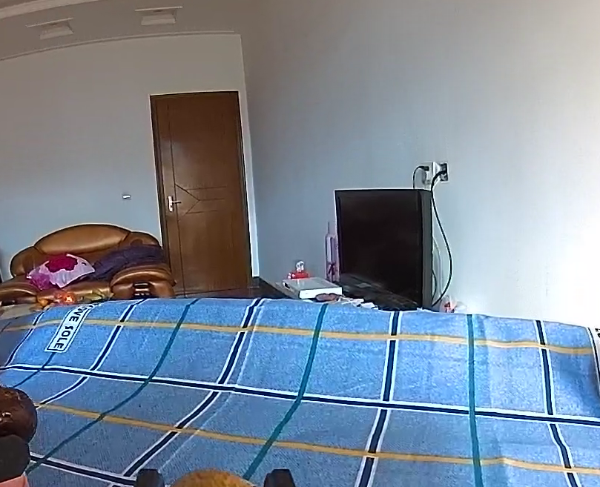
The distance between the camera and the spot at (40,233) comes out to 3.9 meters.
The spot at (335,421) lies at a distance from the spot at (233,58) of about 4.7 meters.
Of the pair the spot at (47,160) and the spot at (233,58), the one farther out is the spot at (233,58).
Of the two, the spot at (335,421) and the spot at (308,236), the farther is the spot at (308,236).
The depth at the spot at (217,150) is 4.5 meters.
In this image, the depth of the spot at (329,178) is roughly 2.8 meters.
